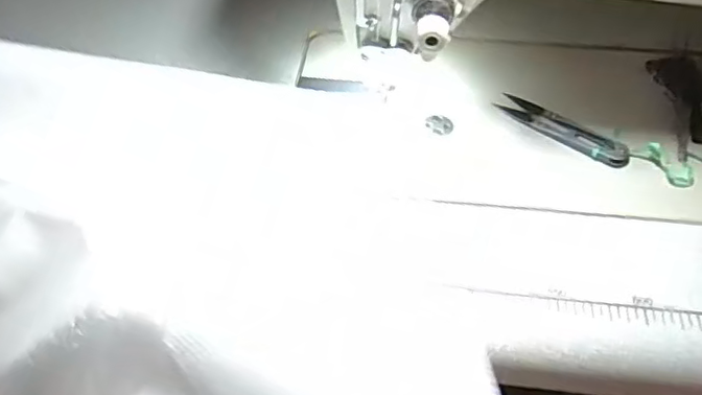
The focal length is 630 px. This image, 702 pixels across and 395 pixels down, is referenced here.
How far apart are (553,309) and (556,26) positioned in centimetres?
24.9

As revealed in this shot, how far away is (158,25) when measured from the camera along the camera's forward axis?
1.750 feet

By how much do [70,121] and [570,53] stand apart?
37.6 cm

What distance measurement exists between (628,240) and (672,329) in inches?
2.42

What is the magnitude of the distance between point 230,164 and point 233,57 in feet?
0.572

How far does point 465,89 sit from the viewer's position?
480 millimetres

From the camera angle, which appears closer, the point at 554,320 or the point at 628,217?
the point at 554,320

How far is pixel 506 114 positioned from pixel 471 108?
0.025 m

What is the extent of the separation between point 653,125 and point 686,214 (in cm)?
7.3

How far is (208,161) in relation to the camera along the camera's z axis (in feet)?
1.288

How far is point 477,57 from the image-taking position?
50.3 cm

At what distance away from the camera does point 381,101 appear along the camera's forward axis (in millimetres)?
473

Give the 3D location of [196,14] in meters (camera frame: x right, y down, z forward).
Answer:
(-0.135, -0.160, 0.551)

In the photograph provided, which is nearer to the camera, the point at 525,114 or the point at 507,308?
the point at 507,308

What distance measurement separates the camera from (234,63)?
539mm

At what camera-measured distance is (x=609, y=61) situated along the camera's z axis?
1.641 feet

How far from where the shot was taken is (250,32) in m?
0.553

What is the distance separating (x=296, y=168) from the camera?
0.420 m

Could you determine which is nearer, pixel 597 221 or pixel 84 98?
pixel 84 98

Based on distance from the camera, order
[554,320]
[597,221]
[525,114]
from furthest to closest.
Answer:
[525,114]
[597,221]
[554,320]

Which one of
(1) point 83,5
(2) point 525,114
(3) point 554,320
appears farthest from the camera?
(1) point 83,5

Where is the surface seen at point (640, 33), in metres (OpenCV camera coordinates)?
(0.227, -0.128, 0.497)

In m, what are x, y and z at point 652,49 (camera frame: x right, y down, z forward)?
(0.235, -0.115, 0.496)
